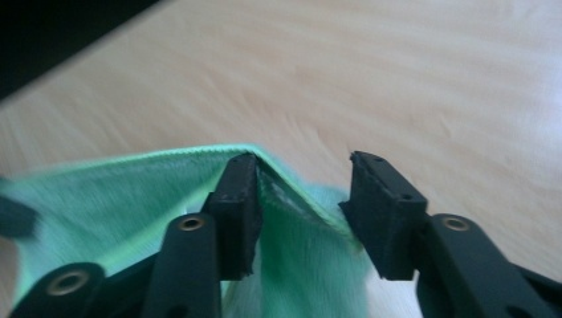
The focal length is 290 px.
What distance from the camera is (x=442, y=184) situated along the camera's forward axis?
19.2 cm

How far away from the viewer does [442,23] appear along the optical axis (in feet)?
0.966

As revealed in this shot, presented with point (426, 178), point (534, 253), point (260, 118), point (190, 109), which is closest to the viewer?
point (534, 253)

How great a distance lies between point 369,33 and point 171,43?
25.9cm

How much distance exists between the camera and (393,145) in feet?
0.719

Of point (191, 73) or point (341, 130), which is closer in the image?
point (341, 130)

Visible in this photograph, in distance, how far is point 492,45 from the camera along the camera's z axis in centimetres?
26.0

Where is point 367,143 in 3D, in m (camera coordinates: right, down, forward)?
(0.068, -0.012, 0.225)

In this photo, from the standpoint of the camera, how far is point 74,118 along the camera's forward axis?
33.4 centimetres

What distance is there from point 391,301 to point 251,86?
8.91 inches

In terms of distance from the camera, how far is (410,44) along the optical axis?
284 mm

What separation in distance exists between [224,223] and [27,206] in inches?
6.34

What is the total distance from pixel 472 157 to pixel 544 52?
0.133 m

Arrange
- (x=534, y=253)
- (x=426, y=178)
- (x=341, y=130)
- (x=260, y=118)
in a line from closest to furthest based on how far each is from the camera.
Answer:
1. (x=534, y=253)
2. (x=426, y=178)
3. (x=341, y=130)
4. (x=260, y=118)

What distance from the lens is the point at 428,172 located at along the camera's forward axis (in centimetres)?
19.9

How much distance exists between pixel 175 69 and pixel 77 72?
0.167m

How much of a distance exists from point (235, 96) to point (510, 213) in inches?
9.52

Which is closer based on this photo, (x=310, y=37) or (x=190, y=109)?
(x=190, y=109)

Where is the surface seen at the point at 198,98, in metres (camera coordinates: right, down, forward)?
(-0.087, -0.063, 0.304)

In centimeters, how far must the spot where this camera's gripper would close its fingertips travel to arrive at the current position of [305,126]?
14.1

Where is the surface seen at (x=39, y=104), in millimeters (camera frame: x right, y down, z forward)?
(-314, -71, 372)

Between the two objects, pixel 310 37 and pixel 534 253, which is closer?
pixel 534 253

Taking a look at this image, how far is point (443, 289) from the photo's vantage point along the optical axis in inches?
2.36

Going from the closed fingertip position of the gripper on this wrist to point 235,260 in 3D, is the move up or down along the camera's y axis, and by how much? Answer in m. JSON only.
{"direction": "down", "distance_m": 0.020}

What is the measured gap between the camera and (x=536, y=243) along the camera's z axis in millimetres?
161

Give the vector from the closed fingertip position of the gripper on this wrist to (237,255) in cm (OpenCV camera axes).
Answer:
(-2.0, 1.8, -3.9)

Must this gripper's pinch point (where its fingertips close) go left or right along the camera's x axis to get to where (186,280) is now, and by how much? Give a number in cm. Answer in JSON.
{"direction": "left", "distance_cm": 2.6}
